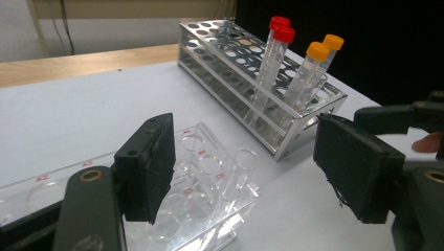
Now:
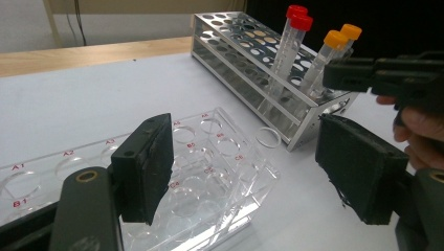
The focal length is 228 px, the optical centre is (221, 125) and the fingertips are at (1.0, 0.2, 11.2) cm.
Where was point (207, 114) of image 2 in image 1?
[190, 130]
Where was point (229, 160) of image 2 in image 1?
[211, 178]
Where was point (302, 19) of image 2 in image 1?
[284, 31]
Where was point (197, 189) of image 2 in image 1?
[177, 211]
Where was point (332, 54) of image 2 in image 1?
[315, 65]
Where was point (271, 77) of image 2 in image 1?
[256, 88]
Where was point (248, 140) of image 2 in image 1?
[230, 157]
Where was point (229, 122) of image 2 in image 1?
[212, 139]
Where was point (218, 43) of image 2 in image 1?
[204, 52]
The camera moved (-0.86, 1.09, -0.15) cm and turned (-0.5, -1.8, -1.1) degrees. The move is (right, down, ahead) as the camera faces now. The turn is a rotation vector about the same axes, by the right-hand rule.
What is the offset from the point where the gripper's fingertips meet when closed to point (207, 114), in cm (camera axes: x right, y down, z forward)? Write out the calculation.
In image 1: (190, 130)
Lens distortion: small
With the camera's turn undone = (190, 130) rotated by (0.5, 1.8, 1.1) degrees = (197, 127)
Disparity in y = 127 - 114 = 13 px
Pixels from centre = 127 - 125 = 2 px
Depth = (focal length * move down - pixels from centre * move ahead) / disparity = (228 * 1.09 - 2 * (-0.15)) / 13 = (248.52 - (-0.3)) / 13 = 248.82 / 13 = 19.1 cm
Right of the camera = (x - centre x) * depth / focal length = (207 - 221) * 19.1 / 228 = -1.2 cm
Down from the camera = (y - centre y) * depth / focal length = (114 - 125) * 19.1 / 228 = -0.9 cm
Offset = (right, down, depth) - fingertips = (-1.2, -0.9, 19.1) - (1.0, 0.2, 11.2) = (-2.2, -1.1, 7.9) cm
Would closing now pinch that exact spot? no
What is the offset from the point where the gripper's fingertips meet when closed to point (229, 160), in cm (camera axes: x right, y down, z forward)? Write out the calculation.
In image 1: (211, 178)
Lens distortion: small
With the camera's turn undone = (211, 178) rotated by (0.5, 1.8, 1.1) degrees = (217, 176)
Disparity in y = 176 - 160 = 16 px
Pixels from centre = 176 - 125 = 51 px
Depth = (focal length * move down - pixels from centre * move ahead) / disparity = (228 * 1.09 - 51 * (-0.15)) / 16 = (248.52 - (-7.65)) / 16 = 256.17 / 16 = 16.0 cm
Right of the camera = (x - centre x) * depth / focal length = (229 - 221) * 16.0 / 228 = 0.6 cm
Down from the camera = (y - centre y) * depth / focal length = (160 - 125) * 16.0 / 228 = 2.5 cm
Offset = (right, down, depth) - fingertips = (0.6, 2.5, 16.0) - (1.0, 0.2, 11.2) = (-0.4, 2.3, 4.8) cm
Would closing now pinch that exact spot? no
